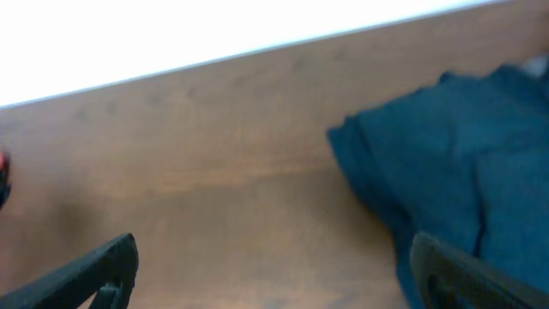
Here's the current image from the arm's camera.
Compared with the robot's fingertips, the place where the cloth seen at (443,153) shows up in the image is higher.
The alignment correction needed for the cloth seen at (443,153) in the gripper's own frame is 9.5 inches right and 3.6 inches down.
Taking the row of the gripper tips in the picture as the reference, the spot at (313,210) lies above it.
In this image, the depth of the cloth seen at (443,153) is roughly 15.4 inches.
